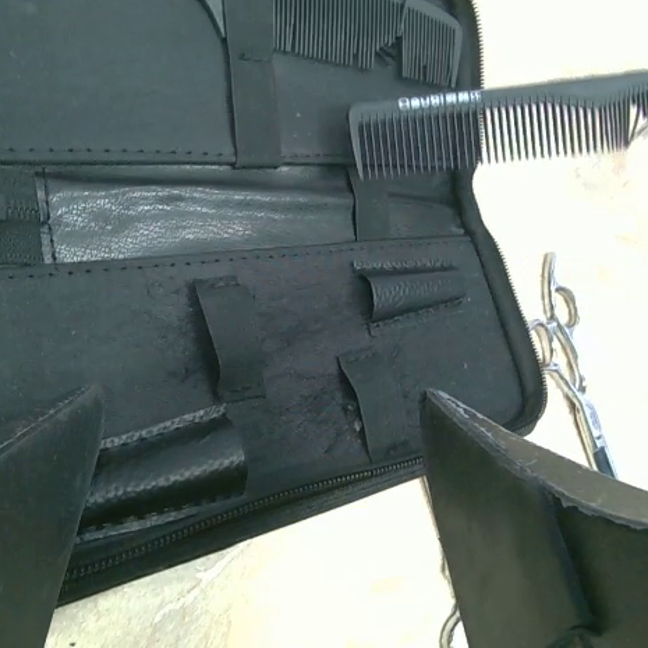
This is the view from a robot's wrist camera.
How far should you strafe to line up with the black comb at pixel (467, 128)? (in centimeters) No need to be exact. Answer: 8 centimeters right
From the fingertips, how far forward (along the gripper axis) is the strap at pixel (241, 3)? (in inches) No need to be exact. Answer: Approx. 5 inches
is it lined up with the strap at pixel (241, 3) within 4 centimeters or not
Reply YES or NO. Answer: NO
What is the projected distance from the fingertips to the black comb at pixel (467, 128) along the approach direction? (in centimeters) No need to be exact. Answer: Approx. 12 centimeters
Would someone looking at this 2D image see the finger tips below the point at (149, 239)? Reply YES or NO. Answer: YES
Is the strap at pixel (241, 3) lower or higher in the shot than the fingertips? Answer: Higher
